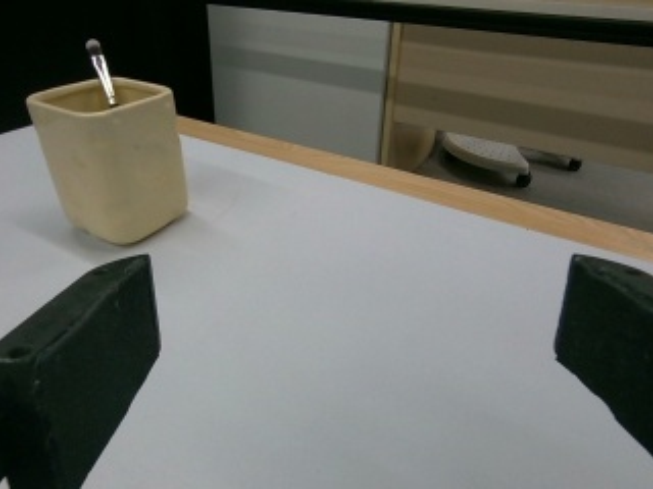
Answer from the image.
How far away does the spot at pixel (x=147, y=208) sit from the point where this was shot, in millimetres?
Approx. 342 millimetres.

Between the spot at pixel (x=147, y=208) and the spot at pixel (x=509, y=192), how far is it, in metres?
Approx. 1.705 metres.

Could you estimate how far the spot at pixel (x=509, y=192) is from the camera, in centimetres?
Approx. 179.5 centimetres.

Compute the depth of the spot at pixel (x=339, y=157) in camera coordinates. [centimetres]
Approx. 56.3 centimetres.

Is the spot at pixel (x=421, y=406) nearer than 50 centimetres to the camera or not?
Yes.

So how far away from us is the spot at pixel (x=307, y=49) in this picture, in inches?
Approx. 60.4 inches.

